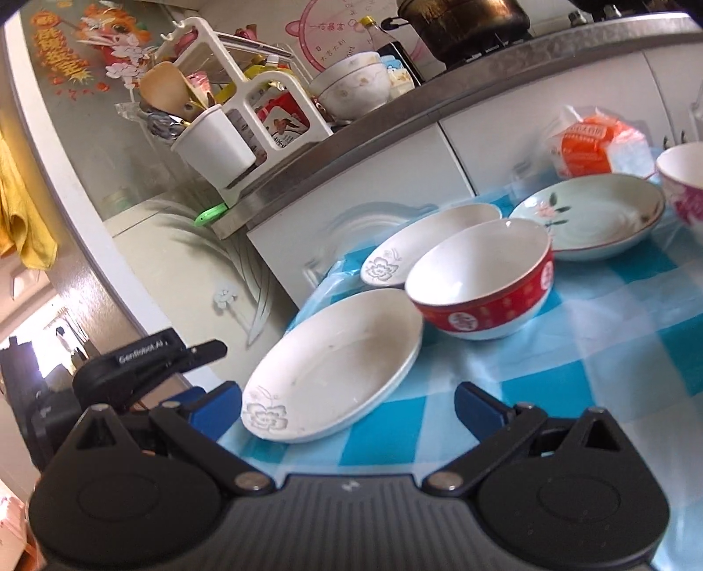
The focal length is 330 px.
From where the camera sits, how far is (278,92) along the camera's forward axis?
1.386 feet

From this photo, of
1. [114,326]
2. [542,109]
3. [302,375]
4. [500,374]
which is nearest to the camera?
[500,374]

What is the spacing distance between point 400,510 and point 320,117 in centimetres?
50.1

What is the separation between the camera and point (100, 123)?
412mm

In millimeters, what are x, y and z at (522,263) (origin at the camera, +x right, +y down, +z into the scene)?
(129, -33, 222)

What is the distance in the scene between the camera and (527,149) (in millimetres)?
383

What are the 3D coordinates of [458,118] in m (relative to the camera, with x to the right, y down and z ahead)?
(0.150, -0.265, 0.388)

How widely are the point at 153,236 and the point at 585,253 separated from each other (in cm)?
61.4

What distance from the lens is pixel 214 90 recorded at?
1.437 ft

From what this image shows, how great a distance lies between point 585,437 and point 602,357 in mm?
116

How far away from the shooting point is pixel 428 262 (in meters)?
0.256

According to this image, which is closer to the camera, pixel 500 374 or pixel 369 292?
pixel 500 374

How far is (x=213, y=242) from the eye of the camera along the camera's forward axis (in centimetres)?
59.9

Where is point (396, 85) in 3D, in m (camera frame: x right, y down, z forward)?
(0.082, -0.397, 0.487)

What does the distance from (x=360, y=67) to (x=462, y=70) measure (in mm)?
145

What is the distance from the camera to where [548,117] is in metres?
0.348

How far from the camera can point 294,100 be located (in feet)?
1.390

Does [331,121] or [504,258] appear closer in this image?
[504,258]

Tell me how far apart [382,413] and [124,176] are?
595mm

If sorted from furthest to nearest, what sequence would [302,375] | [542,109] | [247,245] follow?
1. [247,245]
2. [542,109]
3. [302,375]

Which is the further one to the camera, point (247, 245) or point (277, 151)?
point (247, 245)

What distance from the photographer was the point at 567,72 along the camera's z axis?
0.973 feet

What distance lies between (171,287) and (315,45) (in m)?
0.794
